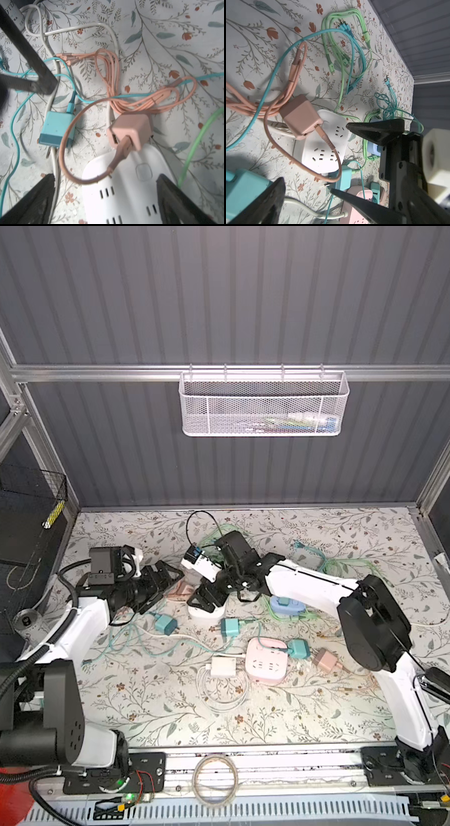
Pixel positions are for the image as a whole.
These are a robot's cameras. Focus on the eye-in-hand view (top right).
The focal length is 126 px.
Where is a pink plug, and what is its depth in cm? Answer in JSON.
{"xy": [300, 118], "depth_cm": 16.5}
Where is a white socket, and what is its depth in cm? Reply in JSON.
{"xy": [324, 149], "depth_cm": 21.1}
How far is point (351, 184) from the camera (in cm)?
32.4
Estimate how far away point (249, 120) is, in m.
0.158
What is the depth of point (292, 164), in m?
0.202
